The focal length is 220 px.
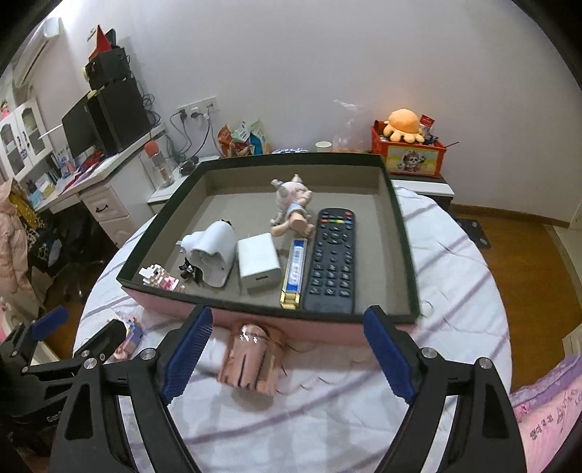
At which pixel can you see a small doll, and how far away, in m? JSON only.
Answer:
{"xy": [293, 211], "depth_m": 0.234}

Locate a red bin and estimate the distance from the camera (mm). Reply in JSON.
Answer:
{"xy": [407, 156], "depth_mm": 816}

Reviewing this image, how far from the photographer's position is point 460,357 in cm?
14.0

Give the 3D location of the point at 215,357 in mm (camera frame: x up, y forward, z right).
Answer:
(-91, 168, -60)

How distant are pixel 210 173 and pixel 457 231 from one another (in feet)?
1.245

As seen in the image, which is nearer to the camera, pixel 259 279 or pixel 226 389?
pixel 226 389

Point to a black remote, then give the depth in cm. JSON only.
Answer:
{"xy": [333, 260], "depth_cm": 21.3}

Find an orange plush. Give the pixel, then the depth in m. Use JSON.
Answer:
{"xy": [404, 126], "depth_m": 0.754}

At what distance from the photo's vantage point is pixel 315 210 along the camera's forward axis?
29.3cm

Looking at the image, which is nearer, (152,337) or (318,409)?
(318,409)

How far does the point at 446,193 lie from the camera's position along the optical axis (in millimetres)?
778

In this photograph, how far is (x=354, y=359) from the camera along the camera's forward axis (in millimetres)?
166

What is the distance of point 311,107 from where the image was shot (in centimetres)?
92.1

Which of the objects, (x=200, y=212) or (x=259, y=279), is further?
(x=200, y=212)

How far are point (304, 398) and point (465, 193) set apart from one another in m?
1.572

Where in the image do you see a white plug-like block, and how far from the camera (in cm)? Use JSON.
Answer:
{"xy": [259, 258], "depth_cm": 22.2}

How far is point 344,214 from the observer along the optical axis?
0.265 metres

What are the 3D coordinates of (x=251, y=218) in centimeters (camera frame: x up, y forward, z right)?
(4.2, 29.9, -4.7)

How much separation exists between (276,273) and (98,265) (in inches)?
74.38

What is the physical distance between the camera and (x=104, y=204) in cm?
80.4

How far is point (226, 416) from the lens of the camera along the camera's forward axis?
0.475 feet

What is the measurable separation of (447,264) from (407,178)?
82.1cm
